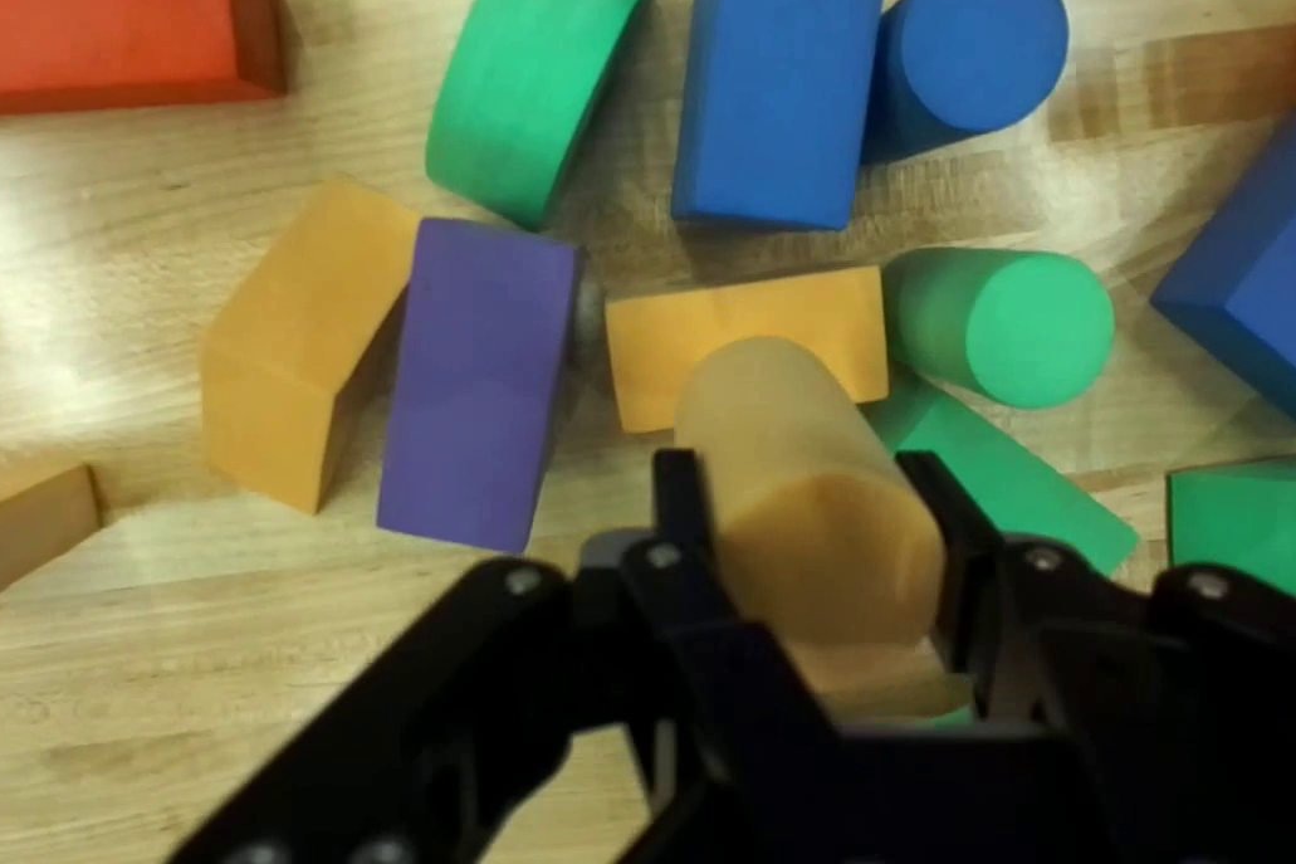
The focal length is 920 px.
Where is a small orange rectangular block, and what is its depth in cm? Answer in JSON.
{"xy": [289, 340], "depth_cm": 24.1}
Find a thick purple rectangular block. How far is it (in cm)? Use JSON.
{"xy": [490, 293], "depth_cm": 20.8}
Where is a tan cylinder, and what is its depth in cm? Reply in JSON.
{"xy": [831, 553], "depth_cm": 14.0}
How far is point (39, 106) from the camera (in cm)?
25.4
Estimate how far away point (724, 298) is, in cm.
24.7
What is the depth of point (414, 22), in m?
0.271
